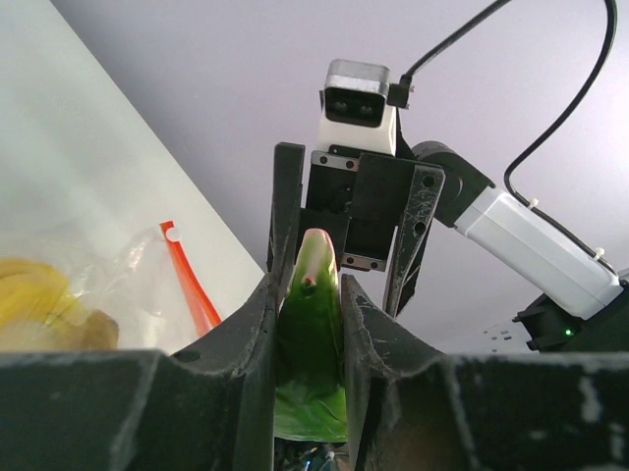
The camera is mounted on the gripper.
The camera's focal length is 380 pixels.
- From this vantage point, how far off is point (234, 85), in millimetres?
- 640 mm.
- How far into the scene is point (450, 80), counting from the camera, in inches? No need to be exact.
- Around 23 in.
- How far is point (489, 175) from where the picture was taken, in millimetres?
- It's 638 mm away.
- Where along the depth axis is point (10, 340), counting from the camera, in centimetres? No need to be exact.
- Point (10, 340) sits about 24 cm away.
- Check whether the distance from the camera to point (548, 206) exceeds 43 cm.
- yes
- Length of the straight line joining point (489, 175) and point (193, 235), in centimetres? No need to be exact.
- I'd say 49 cm.
